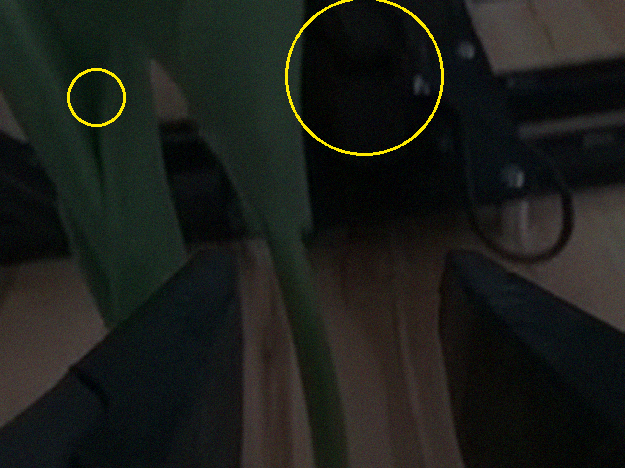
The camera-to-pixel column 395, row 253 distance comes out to 403 mm.
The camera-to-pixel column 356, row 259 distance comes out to 402 mm.
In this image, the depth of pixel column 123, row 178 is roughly 123 mm.
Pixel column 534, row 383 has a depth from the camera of 80 mm.
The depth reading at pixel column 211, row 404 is 79 mm.
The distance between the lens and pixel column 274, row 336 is 376 mm.
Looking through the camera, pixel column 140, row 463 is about 62 mm away.
